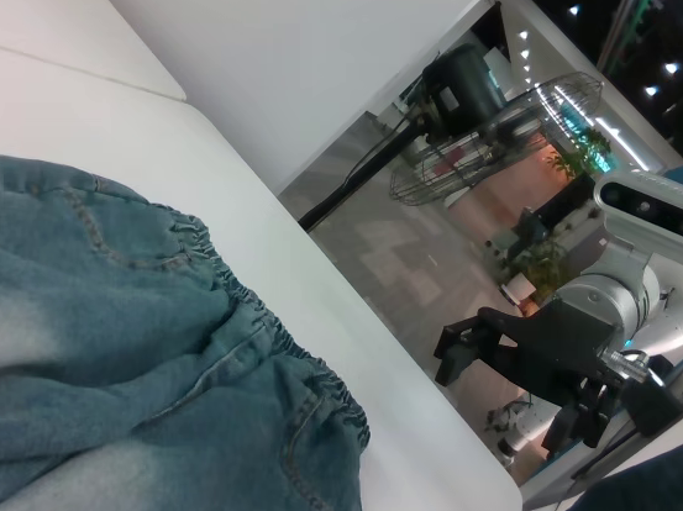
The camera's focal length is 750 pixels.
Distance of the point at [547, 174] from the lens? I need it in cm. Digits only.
544.4
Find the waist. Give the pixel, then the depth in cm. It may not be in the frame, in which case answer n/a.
[250, 305], 52.4 cm
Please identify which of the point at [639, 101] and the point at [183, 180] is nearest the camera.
point at [183, 180]
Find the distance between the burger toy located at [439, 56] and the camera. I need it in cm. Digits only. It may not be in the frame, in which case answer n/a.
n/a
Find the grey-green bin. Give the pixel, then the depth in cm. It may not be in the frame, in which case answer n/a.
n/a
